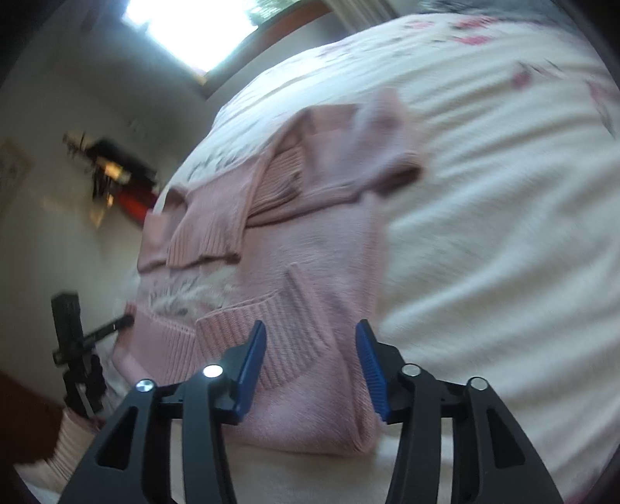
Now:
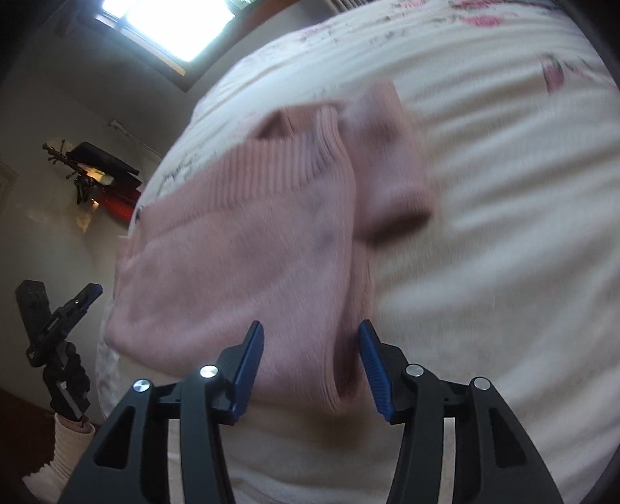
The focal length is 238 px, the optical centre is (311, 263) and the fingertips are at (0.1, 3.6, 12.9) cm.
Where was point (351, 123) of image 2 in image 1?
[362, 120]
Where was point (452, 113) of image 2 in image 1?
[441, 110]
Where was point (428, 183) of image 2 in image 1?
[421, 153]
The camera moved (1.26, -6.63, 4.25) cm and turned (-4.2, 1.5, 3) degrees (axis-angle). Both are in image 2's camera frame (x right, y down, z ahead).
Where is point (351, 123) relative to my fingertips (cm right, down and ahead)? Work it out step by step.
In image 1: (362, 120)
Lens distortion: too large to triangulate
Depth by eye ≈ 17.8 cm
Right of the camera ≈ 3.4 cm
Down from the camera ≈ -12.0 cm
Offset = (right, down, depth) - fingertips = (3.4, -12.0, 17.8) - (0.1, 3.6, 12.9) = (3.3, -15.6, 4.9) cm
Between the fingers? no
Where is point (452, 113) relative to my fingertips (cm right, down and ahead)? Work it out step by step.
In image 1: (441, 110)
Lens distortion: too large to triangulate
Depth by eye ≈ 13.9 cm
Right of the camera ≈ 11.4 cm
Down from the camera ≈ -12.2 cm
Offset = (right, down, depth) - fingertips = (11.4, -12.2, 13.9) - (0.1, 3.6, 12.9) = (11.3, -15.8, 1.0) cm
Between the fingers? no
